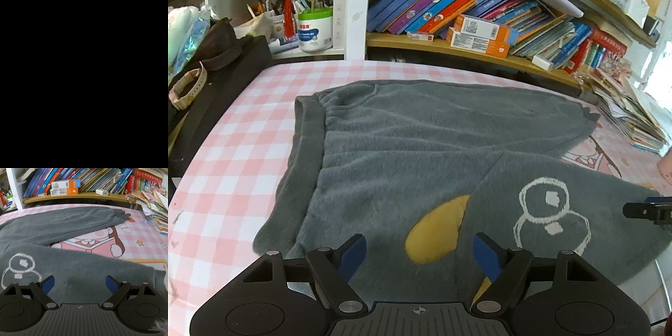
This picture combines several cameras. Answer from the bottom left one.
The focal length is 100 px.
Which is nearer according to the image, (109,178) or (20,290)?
(20,290)

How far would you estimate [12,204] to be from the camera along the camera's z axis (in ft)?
1.500

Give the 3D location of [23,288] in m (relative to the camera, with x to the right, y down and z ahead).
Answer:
(-0.057, 0.034, 0.073)

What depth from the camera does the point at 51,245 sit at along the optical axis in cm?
25.7

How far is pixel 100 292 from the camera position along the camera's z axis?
17.2cm

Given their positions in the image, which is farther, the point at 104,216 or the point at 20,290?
the point at 104,216

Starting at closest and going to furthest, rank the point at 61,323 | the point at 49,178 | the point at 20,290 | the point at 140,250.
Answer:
the point at 61,323 → the point at 20,290 → the point at 140,250 → the point at 49,178

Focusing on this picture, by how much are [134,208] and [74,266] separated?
47.5 cm

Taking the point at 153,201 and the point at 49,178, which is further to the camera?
the point at 49,178

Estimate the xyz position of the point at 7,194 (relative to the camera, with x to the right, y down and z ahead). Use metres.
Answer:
(-0.586, -0.456, 0.470)

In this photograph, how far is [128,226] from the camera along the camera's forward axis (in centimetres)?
32.2

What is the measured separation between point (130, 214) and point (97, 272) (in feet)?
0.947

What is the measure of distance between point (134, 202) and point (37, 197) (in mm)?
550

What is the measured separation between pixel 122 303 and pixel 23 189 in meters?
0.700

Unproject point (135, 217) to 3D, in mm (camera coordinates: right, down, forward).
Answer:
(232, -155, 372)

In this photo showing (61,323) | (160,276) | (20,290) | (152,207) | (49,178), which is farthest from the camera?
(49,178)

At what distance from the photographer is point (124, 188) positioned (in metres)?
0.442

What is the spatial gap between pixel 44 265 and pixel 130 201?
0.496 meters

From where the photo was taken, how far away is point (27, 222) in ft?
1.068

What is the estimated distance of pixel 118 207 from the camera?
424 millimetres

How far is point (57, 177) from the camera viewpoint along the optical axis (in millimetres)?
395

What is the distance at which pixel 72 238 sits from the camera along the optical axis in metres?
0.275

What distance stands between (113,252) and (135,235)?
12.4 cm
